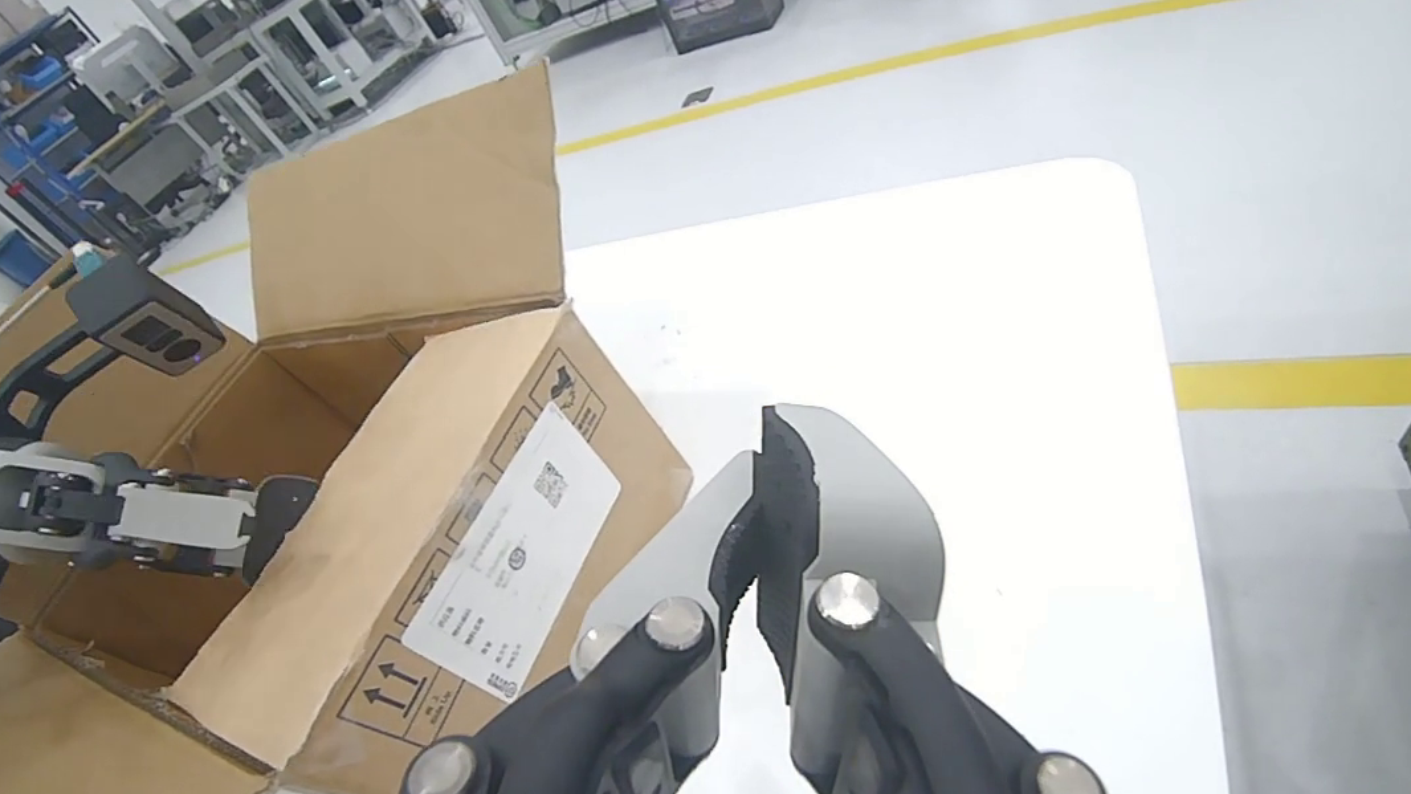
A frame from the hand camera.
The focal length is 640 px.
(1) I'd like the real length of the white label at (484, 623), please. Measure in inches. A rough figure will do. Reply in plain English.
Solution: Physically, the white label at (484, 623) is about 5 inches in length.
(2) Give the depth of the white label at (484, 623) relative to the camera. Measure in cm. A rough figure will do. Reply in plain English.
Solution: In this image, the depth of the white label at (484, 623) is roughly 28 centimetres.
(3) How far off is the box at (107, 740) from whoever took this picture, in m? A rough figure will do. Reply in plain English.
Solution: Seen from the camera, the box at (107, 740) lies at a depth of 0.22 metres.
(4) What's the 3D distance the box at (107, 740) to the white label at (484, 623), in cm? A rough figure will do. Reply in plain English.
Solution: Straight-line distance, the box at (107, 740) to the white label at (484, 623): 14 centimetres.
